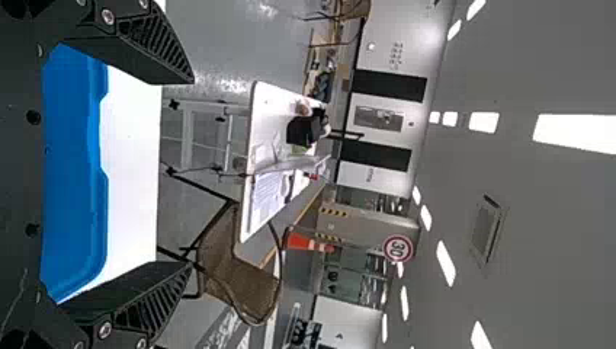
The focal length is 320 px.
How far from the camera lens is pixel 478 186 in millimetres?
4414

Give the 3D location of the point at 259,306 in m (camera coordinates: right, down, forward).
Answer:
(-0.277, 0.747, 1.758)

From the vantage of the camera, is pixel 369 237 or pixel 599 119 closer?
pixel 599 119

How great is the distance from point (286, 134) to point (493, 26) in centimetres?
517.0

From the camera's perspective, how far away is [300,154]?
1650mm

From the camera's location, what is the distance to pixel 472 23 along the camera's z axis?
247.91 inches

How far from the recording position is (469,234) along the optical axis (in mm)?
4405

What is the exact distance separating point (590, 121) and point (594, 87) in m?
0.286

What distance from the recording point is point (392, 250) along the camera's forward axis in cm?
526.5

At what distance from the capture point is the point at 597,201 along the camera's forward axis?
220.2cm

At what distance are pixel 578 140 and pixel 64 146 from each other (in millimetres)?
3250

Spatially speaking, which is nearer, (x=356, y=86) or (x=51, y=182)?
(x=51, y=182)

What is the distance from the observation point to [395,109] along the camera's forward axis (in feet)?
30.269

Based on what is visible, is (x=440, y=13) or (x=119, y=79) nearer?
(x=119, y=79)

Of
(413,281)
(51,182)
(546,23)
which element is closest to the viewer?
(51,182)

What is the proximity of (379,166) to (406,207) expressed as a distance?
1.490m

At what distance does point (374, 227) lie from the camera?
7.633 metres

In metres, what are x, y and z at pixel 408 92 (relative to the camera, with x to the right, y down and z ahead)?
(2.911, -2.343, 9.115)

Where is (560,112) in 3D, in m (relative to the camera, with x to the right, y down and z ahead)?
(2.286, -0.549, 2.833)

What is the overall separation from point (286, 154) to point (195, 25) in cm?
111.4

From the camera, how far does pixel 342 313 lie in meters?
9.960

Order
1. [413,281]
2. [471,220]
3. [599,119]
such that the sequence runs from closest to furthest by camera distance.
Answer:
[599,119] → [471,220] → [413,281]

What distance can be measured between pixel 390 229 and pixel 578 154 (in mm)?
5309
